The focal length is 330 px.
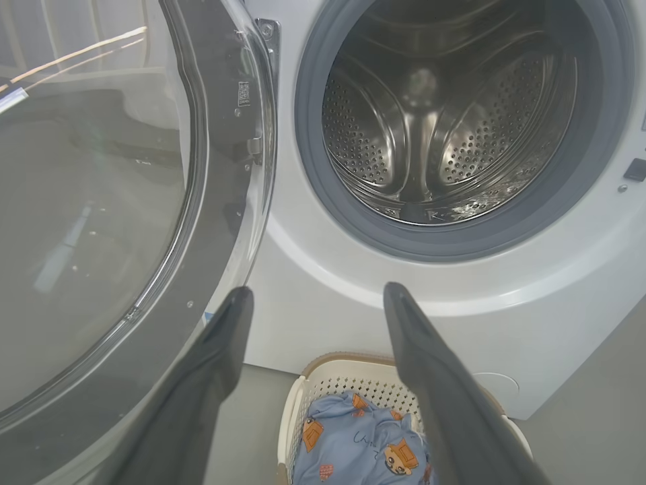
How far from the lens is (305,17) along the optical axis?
0.940 feet

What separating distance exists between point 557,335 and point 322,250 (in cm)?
32.8

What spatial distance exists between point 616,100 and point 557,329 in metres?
0.282

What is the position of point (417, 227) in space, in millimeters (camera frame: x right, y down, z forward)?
(121, -19, 425)

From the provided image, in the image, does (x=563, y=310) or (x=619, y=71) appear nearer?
(x=619, y=71)

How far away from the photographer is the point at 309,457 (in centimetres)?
43.4

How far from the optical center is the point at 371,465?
0.410 metres

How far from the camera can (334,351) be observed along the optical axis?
50.5cm

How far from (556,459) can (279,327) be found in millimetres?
489

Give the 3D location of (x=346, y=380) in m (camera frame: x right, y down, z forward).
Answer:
(0.035, 0.202, 0.491)

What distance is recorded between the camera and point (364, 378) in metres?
0.490

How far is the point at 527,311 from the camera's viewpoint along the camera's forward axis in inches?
16.36

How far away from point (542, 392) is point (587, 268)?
0.236 meters

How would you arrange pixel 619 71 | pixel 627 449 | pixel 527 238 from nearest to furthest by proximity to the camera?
pixel 619 71 < pixel 527 238 < pixel 627 449

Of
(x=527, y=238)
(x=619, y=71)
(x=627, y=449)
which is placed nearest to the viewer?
(x=619, y=71)

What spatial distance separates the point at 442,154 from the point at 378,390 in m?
0.429

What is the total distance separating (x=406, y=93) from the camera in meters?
0.587

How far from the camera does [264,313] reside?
47.9cm

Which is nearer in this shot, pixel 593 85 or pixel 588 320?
pixel 593 85

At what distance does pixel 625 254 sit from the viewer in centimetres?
35.4

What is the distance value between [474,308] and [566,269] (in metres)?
0.114

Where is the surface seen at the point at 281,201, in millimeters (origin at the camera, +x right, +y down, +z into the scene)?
(-48, -48, 391)

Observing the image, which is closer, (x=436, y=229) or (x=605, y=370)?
(x=436, y=229)
